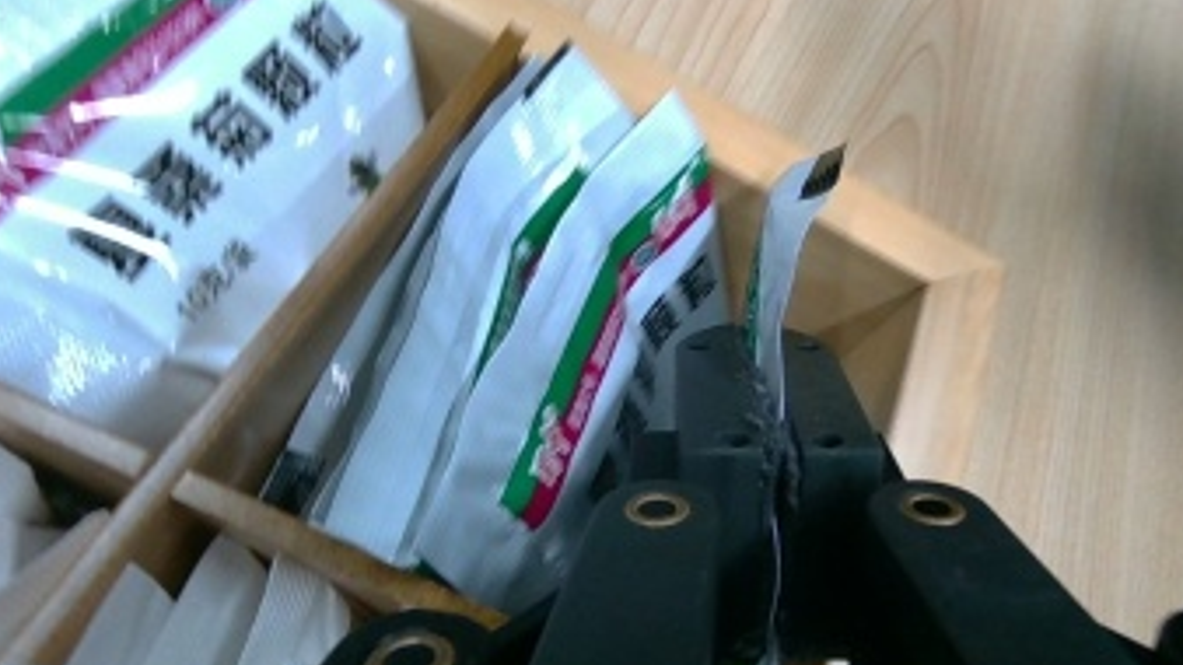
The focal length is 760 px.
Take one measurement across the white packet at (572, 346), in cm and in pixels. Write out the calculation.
True span: about 1.4 cm
Edge pixels: (515, 320), (629, 372)
Span in the image = sqrt((629 - 515)^2 + (372 - 320)^2) = 125 px
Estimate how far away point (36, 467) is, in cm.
7.2
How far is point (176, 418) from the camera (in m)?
0.08
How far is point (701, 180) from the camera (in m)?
0.11
